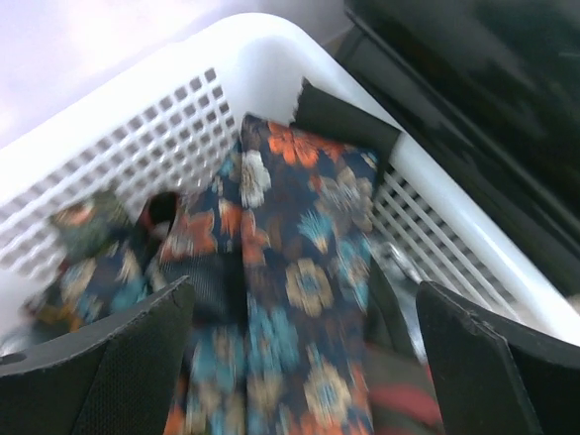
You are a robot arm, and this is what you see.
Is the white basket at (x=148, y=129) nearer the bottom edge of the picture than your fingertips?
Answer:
no
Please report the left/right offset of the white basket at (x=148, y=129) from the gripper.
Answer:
9.3 cm to the left
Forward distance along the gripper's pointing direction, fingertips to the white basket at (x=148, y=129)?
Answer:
11.1 cm
